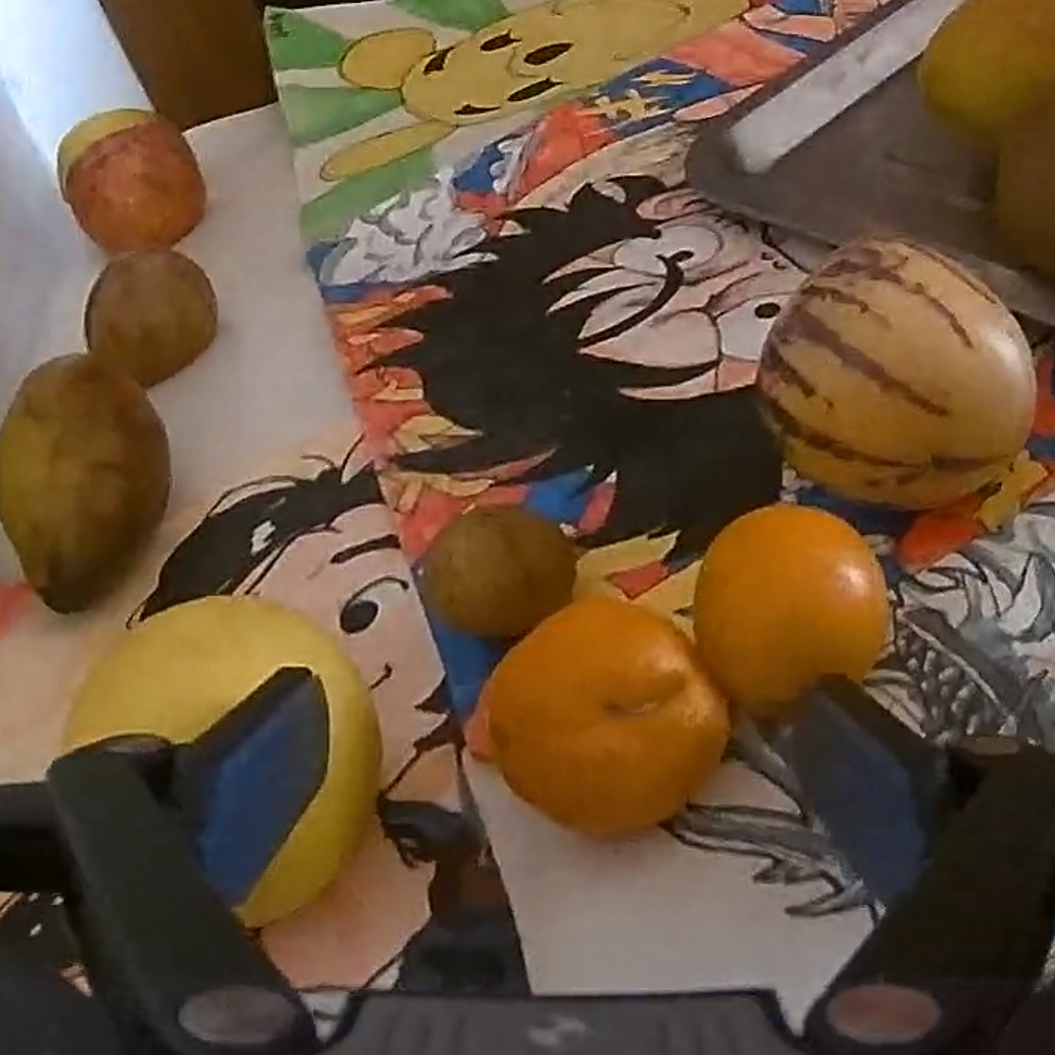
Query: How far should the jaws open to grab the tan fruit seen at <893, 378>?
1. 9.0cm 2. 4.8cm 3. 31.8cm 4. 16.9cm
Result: 2. 4.8cm
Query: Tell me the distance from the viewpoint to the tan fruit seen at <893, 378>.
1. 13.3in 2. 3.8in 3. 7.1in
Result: 3. 7.1in
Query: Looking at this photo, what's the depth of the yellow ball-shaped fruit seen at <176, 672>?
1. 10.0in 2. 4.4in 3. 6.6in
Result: 3. 6.6in
